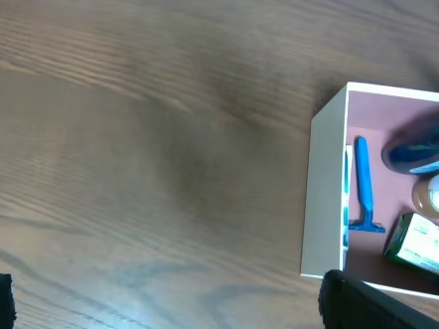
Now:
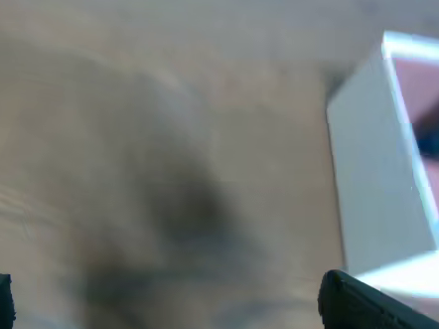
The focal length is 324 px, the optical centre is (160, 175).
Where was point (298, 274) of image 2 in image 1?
[267, 267]
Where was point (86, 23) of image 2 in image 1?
[103, 46]
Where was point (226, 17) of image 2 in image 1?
[231, 23]
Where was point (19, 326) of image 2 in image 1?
[76, 301]
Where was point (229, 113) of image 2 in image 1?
[225, 131]
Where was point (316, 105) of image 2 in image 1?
[305, 117]
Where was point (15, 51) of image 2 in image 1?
[48, 83]
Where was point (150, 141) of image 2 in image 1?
[159, 162]
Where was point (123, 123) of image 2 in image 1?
[138, 147]
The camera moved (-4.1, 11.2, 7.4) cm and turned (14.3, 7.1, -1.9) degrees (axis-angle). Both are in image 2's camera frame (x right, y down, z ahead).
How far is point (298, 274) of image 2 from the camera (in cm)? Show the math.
Same point in image 1: (267, 267)
Lens distortion: small
Corrected for the turn = (267, 267) rotated by (-14.3, -7.1, 1.9) degrees = (228, 361)
Parallax in y = 361 - 274 = 87 px
Pixels from centre = 361 - 175 = 186 px
Depth = (focal length × move down - pixels from centre × move ahead) / parallax = (324 × 11.2 - 186 × 7.4) / 87 = (3628.8 - 1376.4) / 87 = 2252.4 / 87 = 25.9 cm
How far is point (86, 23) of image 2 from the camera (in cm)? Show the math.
Same point in image 1: (103, 46)
Lens distortion: small
Corrected for the turn = (103, 46) rotated by (-14.3, -7.1, 1.9) degrees = (68, 128)
Parallax in y = 128 - 23 = 105 px
Pixels from centre = 128 - 175 = -47 px
Depth = (focal length × move down - pixels from centre × move ahead) / parallax = (324 × 11.2 - (-47) × 7.4) / 105 = (3628.8 - (-347.8)) / 105 = 3976.6 / 105 = 37.9 cm
